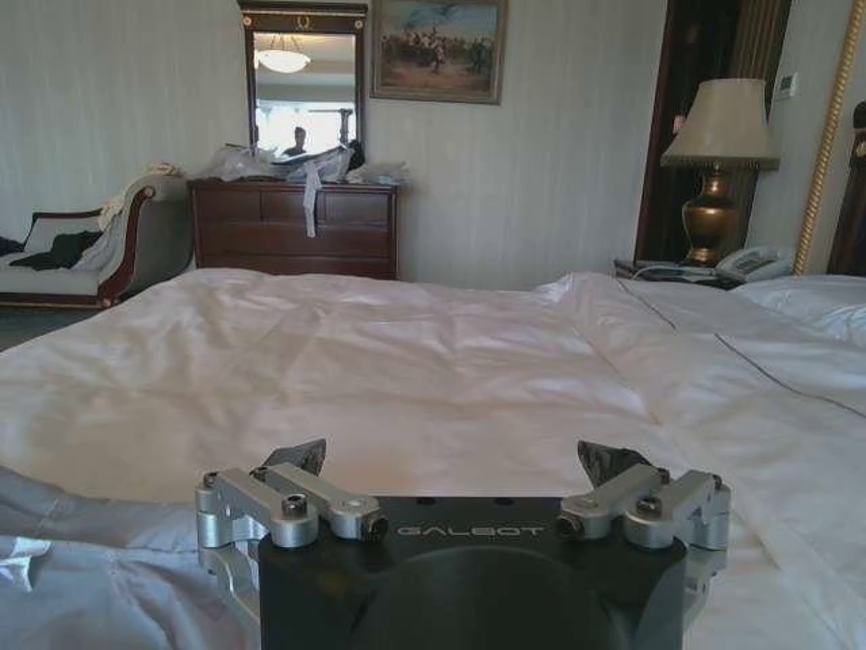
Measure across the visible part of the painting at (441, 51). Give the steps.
Physical size ≈ 77.5 cm
Opposite edges: (376, 50), (503, 52)
Size in the image = √((503 - 376)² + (52 - 50)²) = 127 px
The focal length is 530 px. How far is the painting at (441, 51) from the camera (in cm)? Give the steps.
Depth = focal length · physical size / size in the image = 530 · 77.5 / 127 = 323.4 cm
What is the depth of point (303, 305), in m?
1.269
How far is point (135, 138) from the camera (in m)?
3.340
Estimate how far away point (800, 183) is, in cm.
199.0
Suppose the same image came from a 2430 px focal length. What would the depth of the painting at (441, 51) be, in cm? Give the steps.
Depth = focal length · physical size / size in the image = 2430 · 77.5 / 127 = 1482.9 cm
